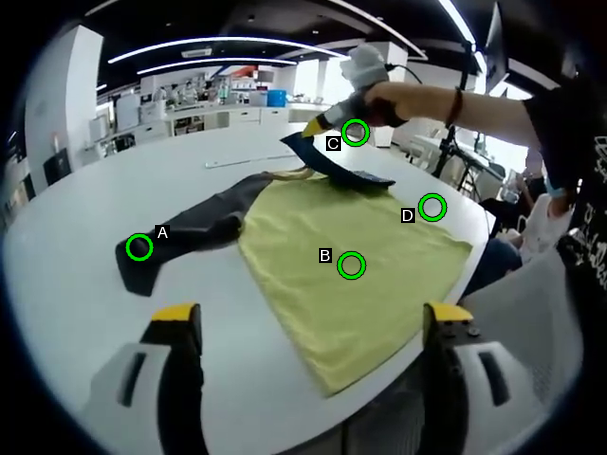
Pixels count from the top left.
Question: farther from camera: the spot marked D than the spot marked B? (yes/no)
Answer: Yes

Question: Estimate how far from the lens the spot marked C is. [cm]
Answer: 267.7

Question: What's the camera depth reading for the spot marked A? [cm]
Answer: 20.2

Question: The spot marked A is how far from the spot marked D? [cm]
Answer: 61.0

